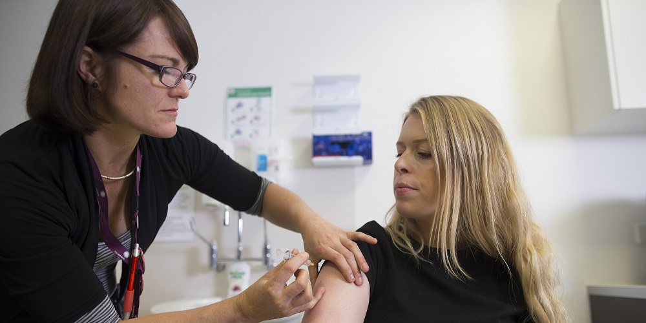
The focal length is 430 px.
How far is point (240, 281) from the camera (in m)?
1.98
